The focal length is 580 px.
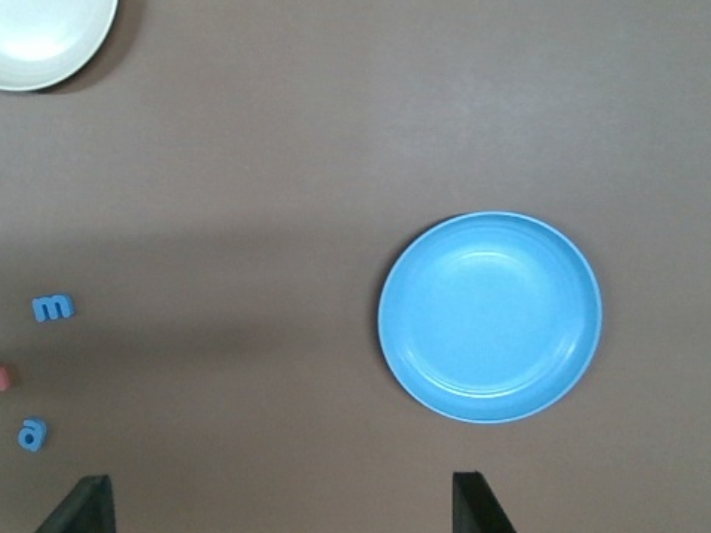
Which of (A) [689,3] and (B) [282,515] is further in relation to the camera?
(B) [282,515]

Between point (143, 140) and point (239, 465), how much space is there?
33.6cm

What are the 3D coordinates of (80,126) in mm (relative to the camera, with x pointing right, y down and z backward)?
(-259, -132, -527)

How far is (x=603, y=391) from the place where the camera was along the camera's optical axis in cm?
55.8

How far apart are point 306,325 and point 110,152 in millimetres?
249

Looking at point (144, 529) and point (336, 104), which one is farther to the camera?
point (144, 529)

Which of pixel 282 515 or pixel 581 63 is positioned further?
pixel 282 515

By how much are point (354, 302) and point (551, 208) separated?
20.0cm

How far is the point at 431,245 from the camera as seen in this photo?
0.531 meters

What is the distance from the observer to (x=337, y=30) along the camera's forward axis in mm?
510

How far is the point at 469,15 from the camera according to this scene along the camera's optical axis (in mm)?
506

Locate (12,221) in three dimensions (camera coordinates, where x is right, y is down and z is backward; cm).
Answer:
(-33.7, -4.4, -54.3)

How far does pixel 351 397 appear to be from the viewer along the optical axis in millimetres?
565

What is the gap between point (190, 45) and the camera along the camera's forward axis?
1.685ft

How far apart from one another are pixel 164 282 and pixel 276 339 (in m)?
0.123

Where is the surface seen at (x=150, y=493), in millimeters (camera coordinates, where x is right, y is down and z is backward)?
(-216, 239, -588)

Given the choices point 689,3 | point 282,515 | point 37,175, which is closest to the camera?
point 689,3

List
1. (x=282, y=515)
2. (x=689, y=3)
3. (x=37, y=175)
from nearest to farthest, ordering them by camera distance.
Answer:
(x=689, y=3)
(x=37, y=175)
(x=282, y=515)

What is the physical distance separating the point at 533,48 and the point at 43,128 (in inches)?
17.90

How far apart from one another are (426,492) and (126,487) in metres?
0.312

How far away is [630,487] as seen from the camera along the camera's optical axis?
1.877 feet

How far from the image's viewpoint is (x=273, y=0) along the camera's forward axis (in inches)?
19.92

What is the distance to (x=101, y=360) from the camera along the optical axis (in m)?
0.564
